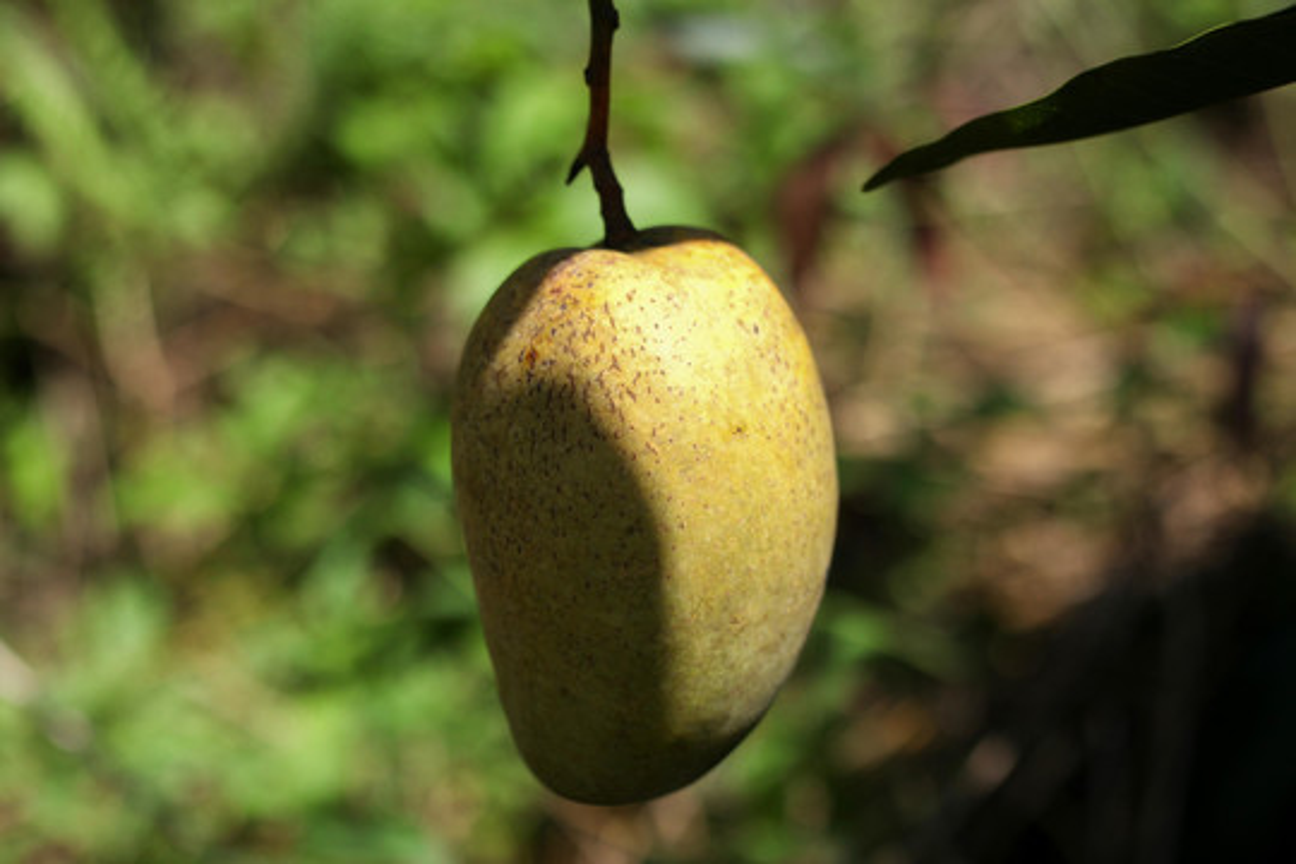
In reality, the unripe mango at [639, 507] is 7.5 centimeters wide.
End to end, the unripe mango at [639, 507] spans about 11.3 centimeters.
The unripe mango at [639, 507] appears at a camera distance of 36.4 centimeters.
